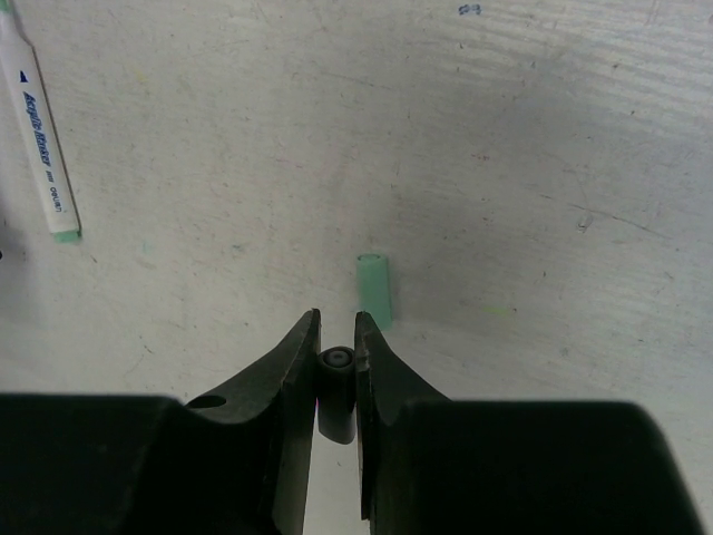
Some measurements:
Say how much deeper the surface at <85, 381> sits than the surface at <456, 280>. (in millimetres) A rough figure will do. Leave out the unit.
113

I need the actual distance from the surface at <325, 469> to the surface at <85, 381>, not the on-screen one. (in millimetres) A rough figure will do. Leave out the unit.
170

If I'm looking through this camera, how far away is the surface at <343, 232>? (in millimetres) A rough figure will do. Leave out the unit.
176

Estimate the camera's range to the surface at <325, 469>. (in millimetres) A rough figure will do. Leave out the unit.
229

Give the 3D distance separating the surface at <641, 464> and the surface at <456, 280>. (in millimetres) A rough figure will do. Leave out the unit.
137

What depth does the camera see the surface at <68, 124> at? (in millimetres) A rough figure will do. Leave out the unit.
207

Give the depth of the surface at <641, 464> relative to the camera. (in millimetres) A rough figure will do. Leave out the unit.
32

